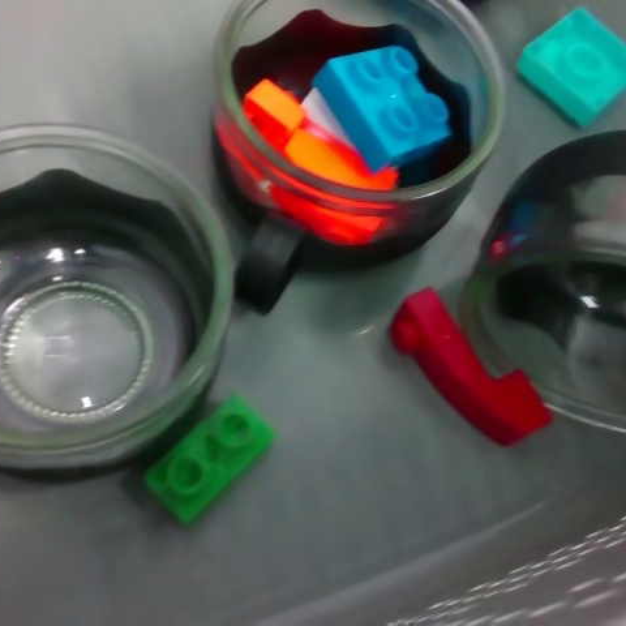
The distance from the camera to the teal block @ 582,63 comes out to 272 mm.
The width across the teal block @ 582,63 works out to 33 mm.
